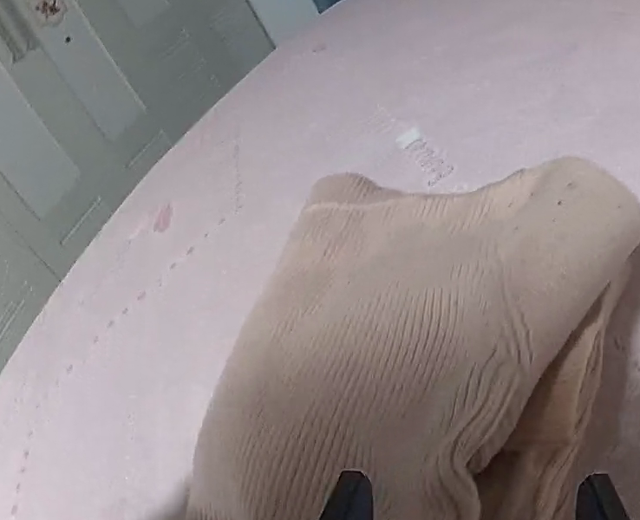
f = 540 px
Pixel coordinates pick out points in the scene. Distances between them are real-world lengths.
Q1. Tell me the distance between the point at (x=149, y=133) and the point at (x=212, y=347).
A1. 172.6 cm.

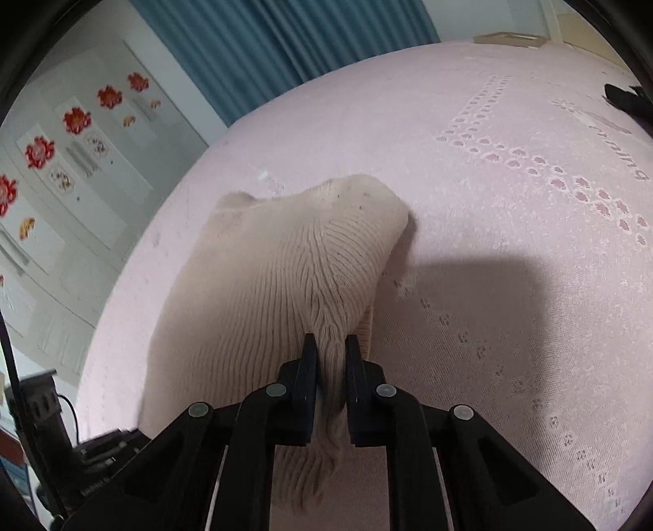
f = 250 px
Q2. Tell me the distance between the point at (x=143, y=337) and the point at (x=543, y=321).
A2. 46.8 cm.

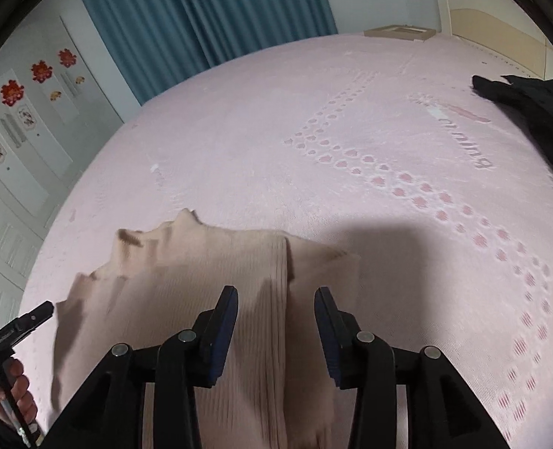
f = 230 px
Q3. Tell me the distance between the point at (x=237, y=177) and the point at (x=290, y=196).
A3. 9.4 cm.

